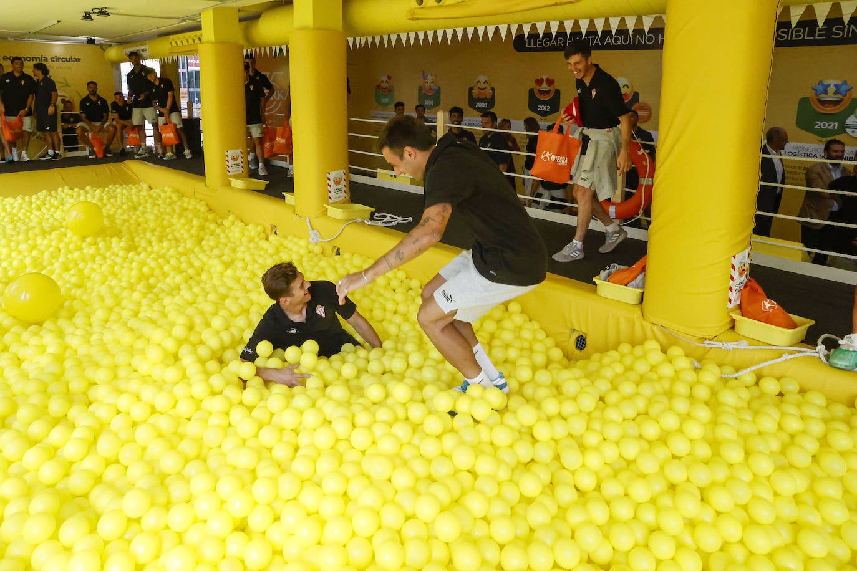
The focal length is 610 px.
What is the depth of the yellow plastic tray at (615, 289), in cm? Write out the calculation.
Opposite edges: (593, 280), (642, 294)
True size ≈ 31.3 cm
Size in the image = √((642 − 593)² + (294 − 280)²) = 51 px
Depth = focal length × true size / size in the image = 610 × 31.3 / 51 = 374.4 cm
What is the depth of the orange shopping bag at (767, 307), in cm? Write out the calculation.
Opposite edges: (747, 279), (795, 328)
True size ≈ 35.8 cm
Size in the image = √((795 − 747)² + (328 − 279)²) = 69 px
Depth = focal length × true size / size in the image = 610 × 35.8 / 69 = 316.5 cm
